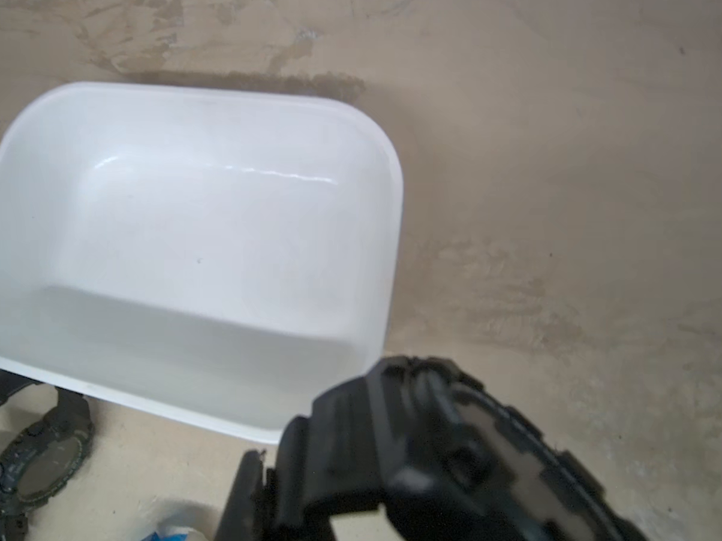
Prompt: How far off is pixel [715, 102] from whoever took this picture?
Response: The camera is separated from pixel [715, 102] by 29.8 centimetres.

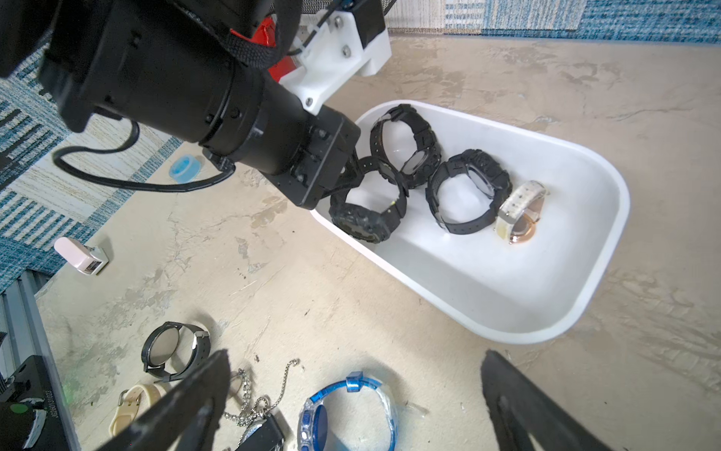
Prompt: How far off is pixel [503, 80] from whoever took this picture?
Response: The camera is separated from pixel [503, 80] by 36.1 centimetres.

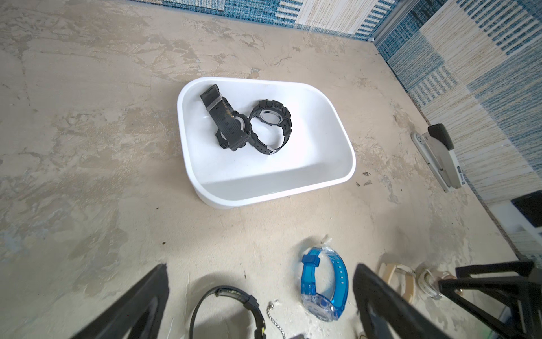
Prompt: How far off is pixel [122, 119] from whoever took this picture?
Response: The camera is separated from pixel [122, 119] by 25.1 centimetres.

